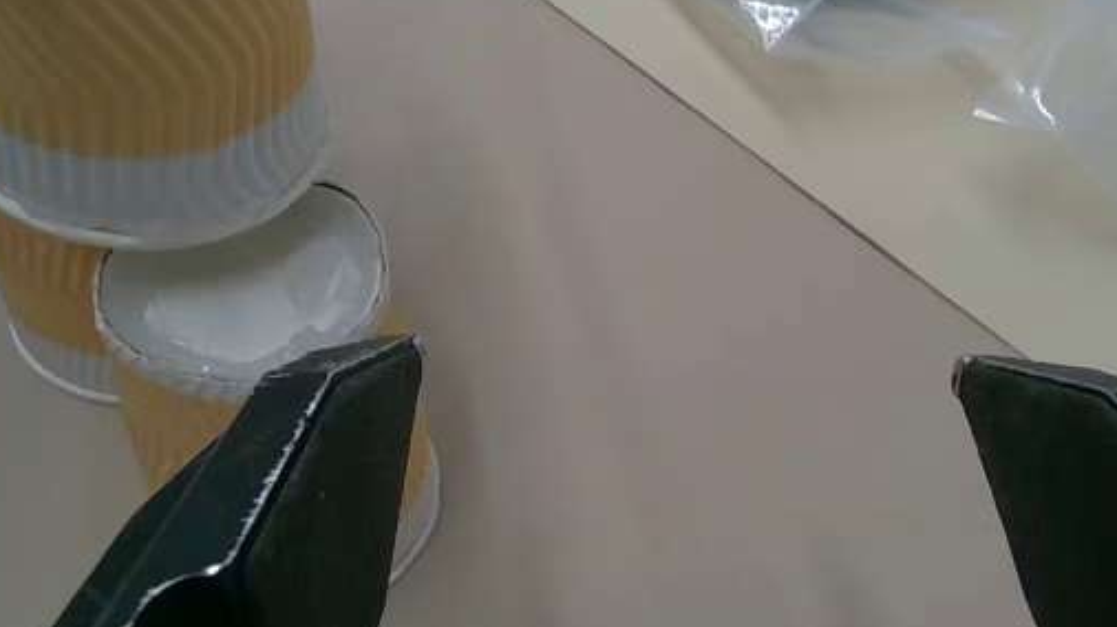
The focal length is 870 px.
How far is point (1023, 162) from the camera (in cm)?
36.6
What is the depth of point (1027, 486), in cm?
8.7
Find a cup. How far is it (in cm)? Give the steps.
Pixel: (197, 323)
Endpoints: (115, 376), (389, 286)
Apparent size = √((389 − 115)² + (376 − 286)²) = 288 px
Physical size ≈ 5.0 cm
Distance = focal length × physical size ÷ apparent size = 870 × 5.0 ÷ 288 = 15.1 cm
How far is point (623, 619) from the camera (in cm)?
21.2
